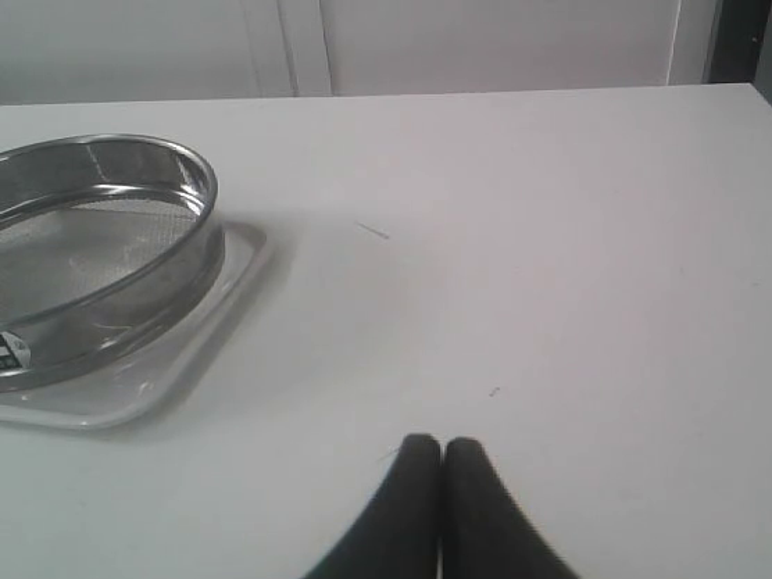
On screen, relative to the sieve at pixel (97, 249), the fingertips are lower.
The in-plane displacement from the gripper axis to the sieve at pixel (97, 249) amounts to 228 mm to the left and 57 mm down.
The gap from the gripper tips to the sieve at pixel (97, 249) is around 422 mm.
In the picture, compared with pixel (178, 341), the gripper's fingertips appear lower.
